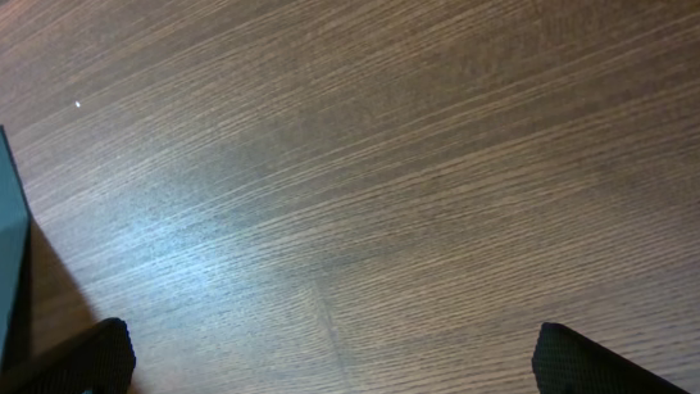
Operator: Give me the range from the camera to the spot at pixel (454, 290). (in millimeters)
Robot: About 236mm.
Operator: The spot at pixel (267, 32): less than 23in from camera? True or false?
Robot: True
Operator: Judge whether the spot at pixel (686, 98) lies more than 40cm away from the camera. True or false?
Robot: False
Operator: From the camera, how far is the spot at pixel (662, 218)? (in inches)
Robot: About 8in from the camera.
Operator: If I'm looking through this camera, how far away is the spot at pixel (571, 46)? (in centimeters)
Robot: 21cm or so.
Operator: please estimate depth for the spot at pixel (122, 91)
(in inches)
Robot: Roughly 11in from the viewpoint.
